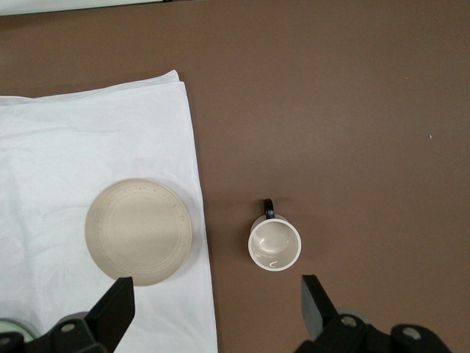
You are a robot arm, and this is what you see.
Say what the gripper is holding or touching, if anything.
The gripper doesn't appear to be holding anything.
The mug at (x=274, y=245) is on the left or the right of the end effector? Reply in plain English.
The side of the gripper that the mug at (x=274, y=245) is on is the right.
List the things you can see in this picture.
A round beige plate, a white cloth, a mug with a dark handle, a brown surface and black gripper parts are in view.
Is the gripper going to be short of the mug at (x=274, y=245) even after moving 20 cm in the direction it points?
Yes
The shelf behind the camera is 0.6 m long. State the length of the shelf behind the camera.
0.6 m
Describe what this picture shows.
A beige plate rests on a white cloth beside a pale mug on a brown surface, with black gripper parts at the bottom edge.
